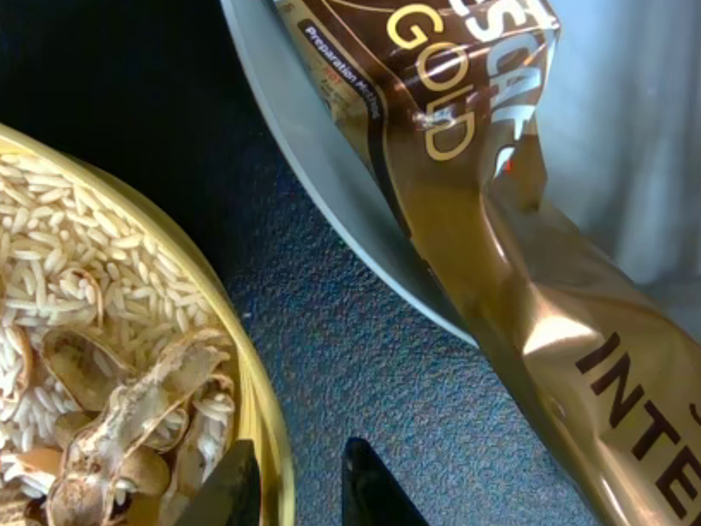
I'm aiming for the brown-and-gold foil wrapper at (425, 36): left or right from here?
Right!
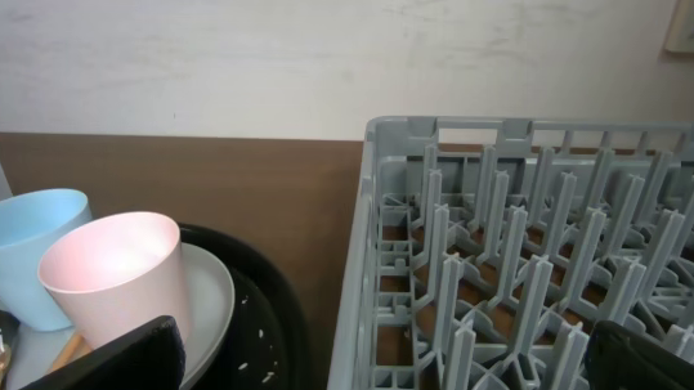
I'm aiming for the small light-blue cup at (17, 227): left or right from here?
Left!
